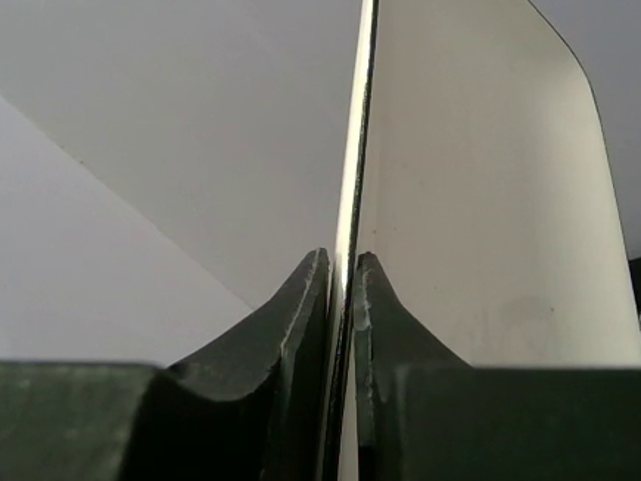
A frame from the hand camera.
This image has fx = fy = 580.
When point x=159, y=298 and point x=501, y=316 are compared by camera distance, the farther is point x=159, y=298.
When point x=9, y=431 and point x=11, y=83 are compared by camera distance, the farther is point x=11, y=83.
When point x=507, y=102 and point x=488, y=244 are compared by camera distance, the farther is point x=507, y=102.
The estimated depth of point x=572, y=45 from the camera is 16.5 inches.
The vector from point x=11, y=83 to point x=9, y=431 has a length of 32.8 inches.
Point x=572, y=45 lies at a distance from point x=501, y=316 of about 12.0 inches.
